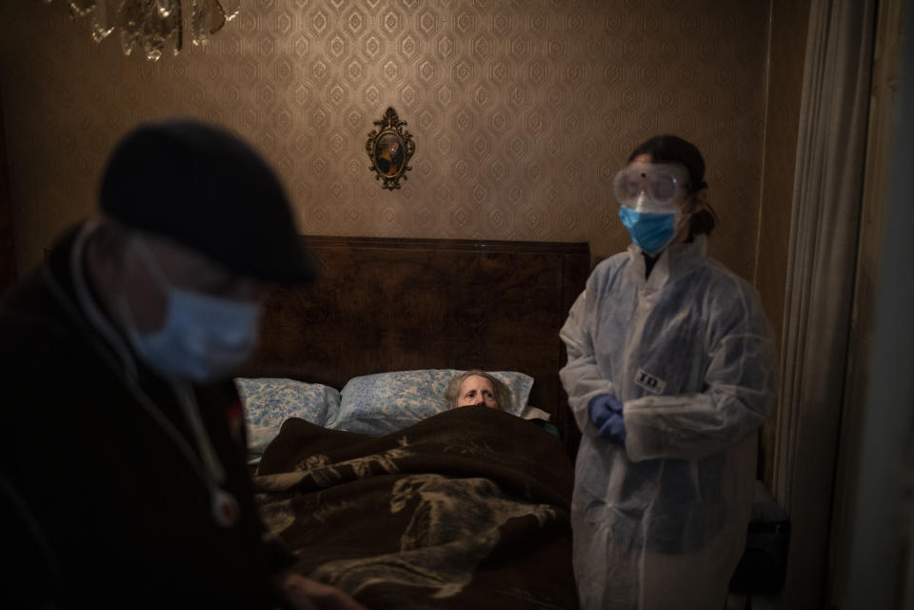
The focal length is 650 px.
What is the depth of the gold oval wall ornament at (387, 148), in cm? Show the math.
Edges: (399, 115), (381, 185)
True size ≈ 33.5 cm
Size in the image = √((399 - 381)² + (185 - 115)²) = 72 px
Depth = focal length · true size / size in the image = 650 · 33.5 / 72 = 302.4 cm
